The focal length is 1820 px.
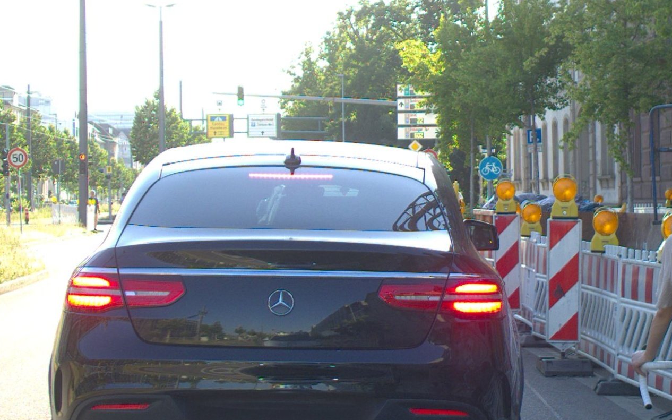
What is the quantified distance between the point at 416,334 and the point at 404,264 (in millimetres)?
276

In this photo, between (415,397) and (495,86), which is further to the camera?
(495,86)

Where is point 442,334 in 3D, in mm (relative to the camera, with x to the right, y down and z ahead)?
(413, 478, 7028)

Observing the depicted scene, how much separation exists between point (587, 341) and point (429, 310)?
836cm

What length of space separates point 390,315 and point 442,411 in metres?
0.42

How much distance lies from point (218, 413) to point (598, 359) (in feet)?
29.5

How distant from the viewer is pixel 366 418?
699 centimetres

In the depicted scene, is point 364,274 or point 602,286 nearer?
point 364,274

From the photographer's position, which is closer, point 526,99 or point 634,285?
point 634,285

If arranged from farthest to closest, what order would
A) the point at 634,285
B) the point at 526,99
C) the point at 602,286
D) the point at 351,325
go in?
the point at 526,99 → the point at 602,286 → the point at 634,285 → the point at 351,325

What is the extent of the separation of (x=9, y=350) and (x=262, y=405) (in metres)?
10.3

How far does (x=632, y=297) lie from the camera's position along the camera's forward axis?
537 inches

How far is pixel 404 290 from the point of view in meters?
7.03

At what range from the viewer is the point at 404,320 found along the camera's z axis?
7096 millimetres

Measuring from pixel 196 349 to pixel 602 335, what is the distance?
8.72 meters

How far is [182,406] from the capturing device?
23.0 ft

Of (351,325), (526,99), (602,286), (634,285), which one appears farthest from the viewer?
(526,99)

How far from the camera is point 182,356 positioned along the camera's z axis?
23.0 feet

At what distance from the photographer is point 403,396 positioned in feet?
23.0

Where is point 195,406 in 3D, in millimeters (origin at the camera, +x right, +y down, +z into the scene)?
(-540, 751, 6997)

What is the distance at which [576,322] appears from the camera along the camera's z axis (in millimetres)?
15342

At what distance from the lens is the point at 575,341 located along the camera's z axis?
15.3 meters

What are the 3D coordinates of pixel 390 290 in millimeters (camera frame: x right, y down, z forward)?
(214, 310, 7074)
